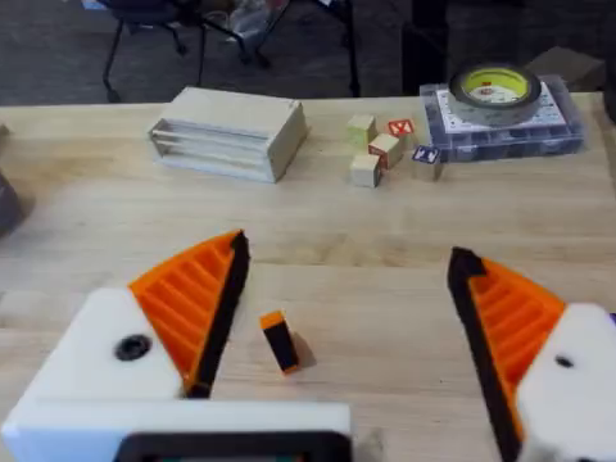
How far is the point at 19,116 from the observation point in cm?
81.0

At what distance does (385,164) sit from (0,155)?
0.580 meters

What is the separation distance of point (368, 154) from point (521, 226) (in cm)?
19.7

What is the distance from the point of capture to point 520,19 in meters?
2.471

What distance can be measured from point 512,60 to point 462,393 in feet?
7.393

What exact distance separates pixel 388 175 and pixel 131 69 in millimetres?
2544

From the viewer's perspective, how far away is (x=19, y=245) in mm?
607

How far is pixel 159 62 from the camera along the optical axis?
2.740 meters

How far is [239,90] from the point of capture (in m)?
2.426

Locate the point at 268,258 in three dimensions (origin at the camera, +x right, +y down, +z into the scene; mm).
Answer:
(-43, 31, 532)

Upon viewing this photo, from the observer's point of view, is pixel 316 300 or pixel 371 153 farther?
pixel 371 153

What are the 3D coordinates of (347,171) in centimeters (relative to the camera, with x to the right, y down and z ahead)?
(5.1, -7.8, 60.7)

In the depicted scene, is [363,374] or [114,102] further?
[114,102]

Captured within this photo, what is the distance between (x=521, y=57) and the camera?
88.46 inches

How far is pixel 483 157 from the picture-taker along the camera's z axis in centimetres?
57.7

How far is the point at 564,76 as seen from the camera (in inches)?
76.73

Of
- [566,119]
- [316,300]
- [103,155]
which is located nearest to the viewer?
[316,300]
